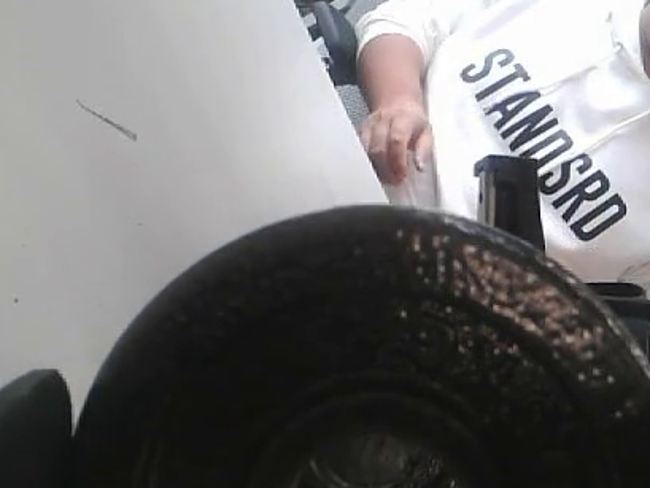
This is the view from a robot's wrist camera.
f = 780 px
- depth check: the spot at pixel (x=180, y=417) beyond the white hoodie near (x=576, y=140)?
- no
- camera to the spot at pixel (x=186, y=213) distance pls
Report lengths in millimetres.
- approx. 369 mm
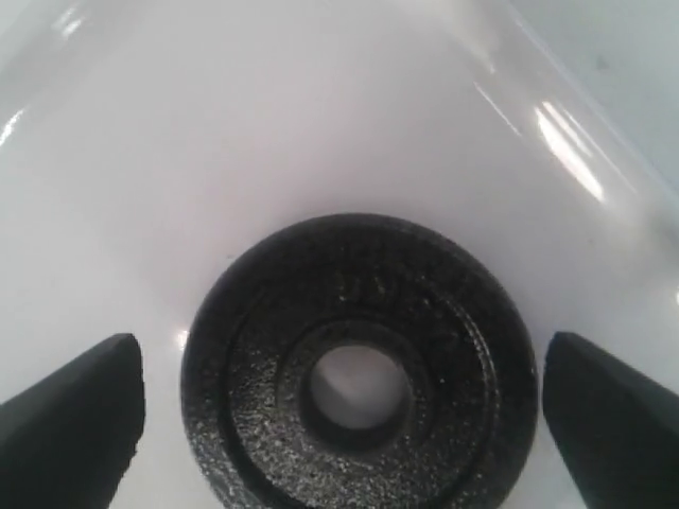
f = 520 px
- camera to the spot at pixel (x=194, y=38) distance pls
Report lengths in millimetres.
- approx. 161 mm
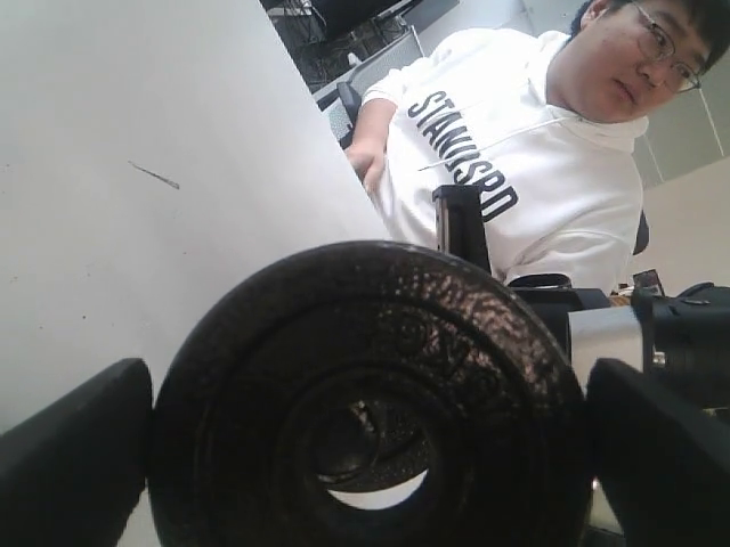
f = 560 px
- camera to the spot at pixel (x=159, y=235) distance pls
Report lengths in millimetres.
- approx. 300 mm
